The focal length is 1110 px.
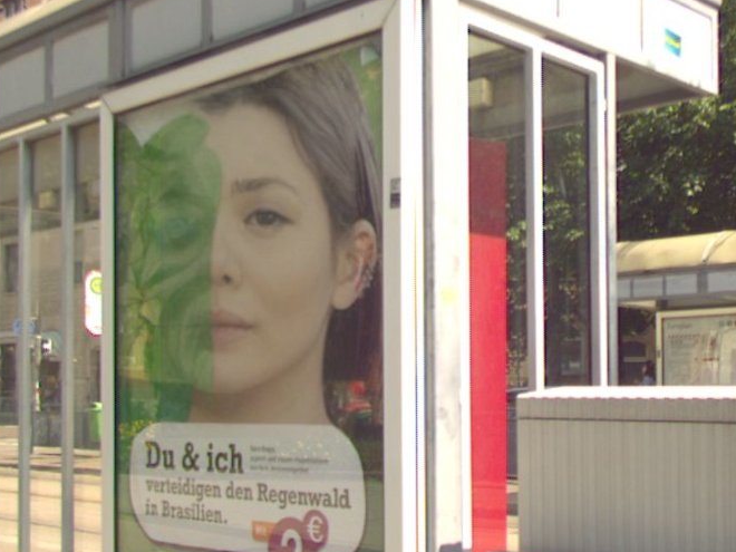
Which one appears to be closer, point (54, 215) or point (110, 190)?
point (110, 190)

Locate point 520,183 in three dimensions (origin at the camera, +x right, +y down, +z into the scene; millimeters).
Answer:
(385, -225, 2798)

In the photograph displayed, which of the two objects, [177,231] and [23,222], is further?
[23,222]

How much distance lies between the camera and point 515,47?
2842 mm

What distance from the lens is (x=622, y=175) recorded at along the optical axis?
3.02 metres

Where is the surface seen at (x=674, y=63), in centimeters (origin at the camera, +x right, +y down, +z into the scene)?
(93, -63, 337)

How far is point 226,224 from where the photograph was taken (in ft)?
9.92

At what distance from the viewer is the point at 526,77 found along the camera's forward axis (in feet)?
9.33

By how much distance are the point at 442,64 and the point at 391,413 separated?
2.58 ft

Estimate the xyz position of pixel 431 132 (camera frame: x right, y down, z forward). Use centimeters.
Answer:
(15, -32, 254)

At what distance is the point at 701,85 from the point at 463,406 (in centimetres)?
155

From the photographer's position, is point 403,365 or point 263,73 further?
point 263,73

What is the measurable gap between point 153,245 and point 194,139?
1.06 ft

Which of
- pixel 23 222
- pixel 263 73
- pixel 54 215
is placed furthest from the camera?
pixel 23 222

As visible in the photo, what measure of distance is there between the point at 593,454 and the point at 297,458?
1489 cm

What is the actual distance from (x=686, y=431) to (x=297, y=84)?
1.34 metres

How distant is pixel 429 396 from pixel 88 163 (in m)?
1.75

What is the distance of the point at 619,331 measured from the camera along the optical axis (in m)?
3.05

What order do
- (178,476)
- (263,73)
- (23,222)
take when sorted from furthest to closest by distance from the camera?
(178,476)
(23,222)
(263,73)

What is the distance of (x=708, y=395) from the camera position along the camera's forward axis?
216 centimetres

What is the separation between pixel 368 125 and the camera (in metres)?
2.67

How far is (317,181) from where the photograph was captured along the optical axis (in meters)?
2.81

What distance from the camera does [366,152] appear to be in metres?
2.69
